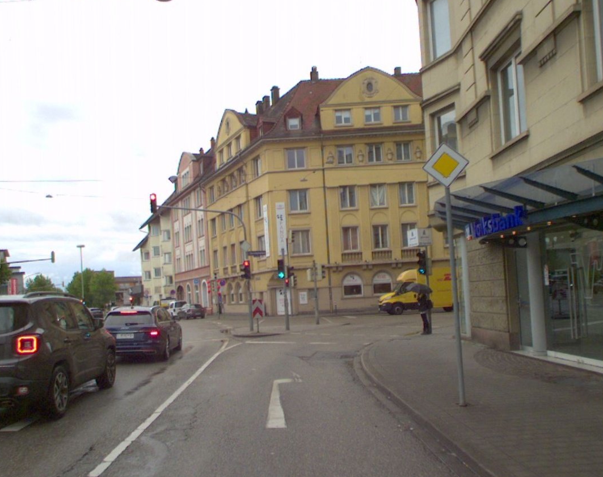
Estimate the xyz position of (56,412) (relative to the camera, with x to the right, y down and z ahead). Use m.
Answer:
(-3.20, 2.24, 6.80)

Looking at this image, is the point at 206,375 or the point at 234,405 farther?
the point at 206,375

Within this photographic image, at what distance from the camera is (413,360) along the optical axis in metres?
11.2

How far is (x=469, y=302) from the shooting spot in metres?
15.0

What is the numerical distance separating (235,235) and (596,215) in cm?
4273

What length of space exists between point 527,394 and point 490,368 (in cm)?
280

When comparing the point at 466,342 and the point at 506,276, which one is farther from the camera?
the point at 466,342

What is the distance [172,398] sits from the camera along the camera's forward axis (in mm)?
7973

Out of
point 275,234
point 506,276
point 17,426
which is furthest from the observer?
point 275,234

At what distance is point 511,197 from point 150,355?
8.68 metres

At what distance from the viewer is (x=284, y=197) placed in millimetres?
43469

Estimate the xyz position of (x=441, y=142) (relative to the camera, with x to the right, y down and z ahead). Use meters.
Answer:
(1.75, -1.17, 7.22)

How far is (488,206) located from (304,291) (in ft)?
109

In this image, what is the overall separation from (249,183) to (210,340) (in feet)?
95.5

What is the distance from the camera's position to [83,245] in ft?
239

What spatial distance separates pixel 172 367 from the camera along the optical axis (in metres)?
12.0

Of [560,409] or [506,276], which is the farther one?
[506,276]

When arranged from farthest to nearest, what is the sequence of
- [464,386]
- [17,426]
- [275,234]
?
[275,234], [464,386], [17,426]

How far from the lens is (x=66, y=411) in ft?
22.9

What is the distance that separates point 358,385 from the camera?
29.2ft

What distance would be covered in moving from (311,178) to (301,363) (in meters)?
32.6

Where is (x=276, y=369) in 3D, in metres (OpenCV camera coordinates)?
(-0.53, 2.65, 11.03)

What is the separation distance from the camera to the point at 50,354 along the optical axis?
6.71 m
